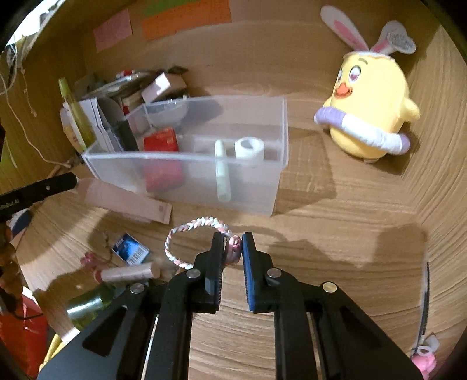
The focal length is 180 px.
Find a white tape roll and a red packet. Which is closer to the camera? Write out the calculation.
White tape roll: pixel (248, 148), depth: about 24.0 cm
Red packet: pixel (164, 174), depth: about 17.7 cm
Compare the depths: 17.7 < 24.0
Answer: red packet
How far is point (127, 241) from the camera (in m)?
0.173
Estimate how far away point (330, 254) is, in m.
0.149
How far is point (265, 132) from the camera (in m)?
0.275
